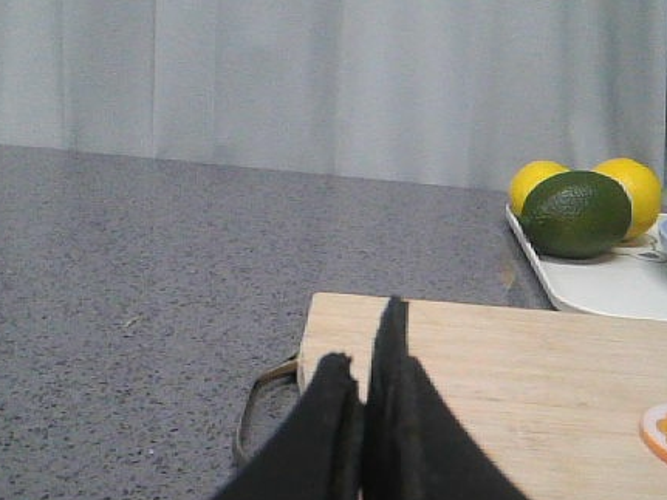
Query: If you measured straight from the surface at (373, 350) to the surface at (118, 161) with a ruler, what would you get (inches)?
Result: 26.7 in
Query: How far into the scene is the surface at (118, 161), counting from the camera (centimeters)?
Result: 76.8 cm
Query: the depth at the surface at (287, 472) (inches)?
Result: 3.3 in
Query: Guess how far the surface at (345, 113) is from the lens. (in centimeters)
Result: 75.4 cm
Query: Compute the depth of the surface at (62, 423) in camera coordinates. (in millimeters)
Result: 312 mm
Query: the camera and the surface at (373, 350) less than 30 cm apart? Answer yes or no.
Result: yes
